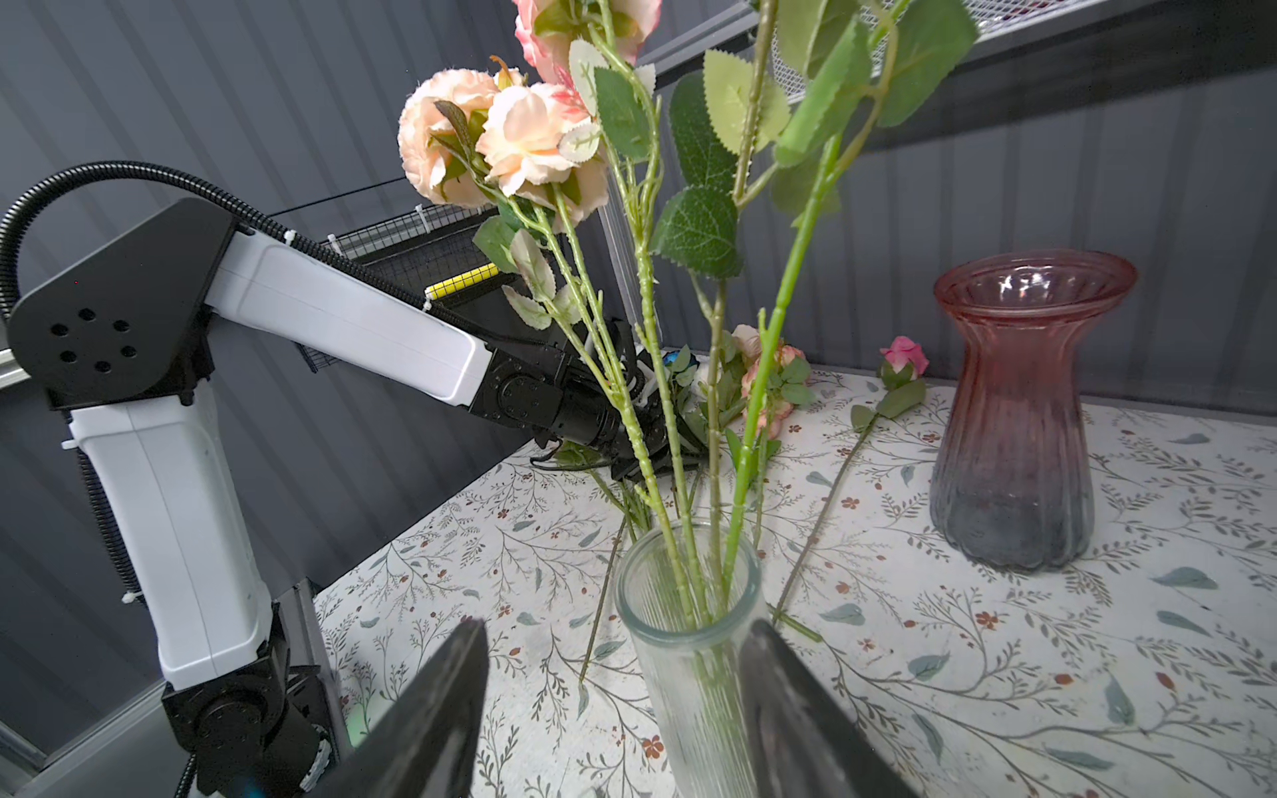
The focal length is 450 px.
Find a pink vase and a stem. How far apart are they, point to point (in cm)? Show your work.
Pink vase: pixel (1013, 505), depth ≈ 32.7 cm
Stem: pixel (862, 439), depth ≈ 52.2 cm
Gap across the image ≈ 2.5 cm
Depth gap = 52.2 − 32.7 = 19.5 cm
Straight-line distance = √(gap across the image² + depth gap²) = √(2.5² + 19.5²) = 19.7 cm
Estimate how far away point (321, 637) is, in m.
0.533
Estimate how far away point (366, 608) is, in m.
0.551
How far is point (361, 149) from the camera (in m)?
0.623
